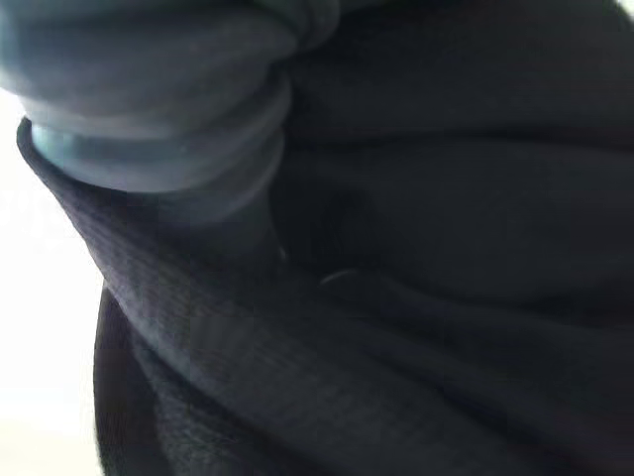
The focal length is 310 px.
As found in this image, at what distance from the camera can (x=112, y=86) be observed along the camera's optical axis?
1.52 inches

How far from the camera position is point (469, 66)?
0.215 feet

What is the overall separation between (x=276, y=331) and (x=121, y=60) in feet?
0.15

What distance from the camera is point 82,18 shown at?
0.118 feet

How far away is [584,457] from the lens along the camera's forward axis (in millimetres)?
62

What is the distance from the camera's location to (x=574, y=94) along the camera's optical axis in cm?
6.7

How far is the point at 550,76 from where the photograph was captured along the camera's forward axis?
66mm

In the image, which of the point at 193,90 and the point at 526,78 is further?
the point at 526,78

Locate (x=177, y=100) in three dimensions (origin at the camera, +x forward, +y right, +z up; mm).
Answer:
(42, -17, 21)

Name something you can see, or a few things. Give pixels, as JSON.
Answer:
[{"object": "black garment", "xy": [445, 247]}]

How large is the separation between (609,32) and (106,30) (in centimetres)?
9.3

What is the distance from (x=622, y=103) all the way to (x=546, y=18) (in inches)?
1.00

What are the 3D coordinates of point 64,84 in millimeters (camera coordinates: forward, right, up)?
(38, -29, 20)

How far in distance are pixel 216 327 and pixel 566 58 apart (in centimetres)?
9.0

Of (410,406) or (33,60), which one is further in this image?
(410,406)

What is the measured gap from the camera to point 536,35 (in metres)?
0.06

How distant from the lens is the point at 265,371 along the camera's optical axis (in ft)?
0.19
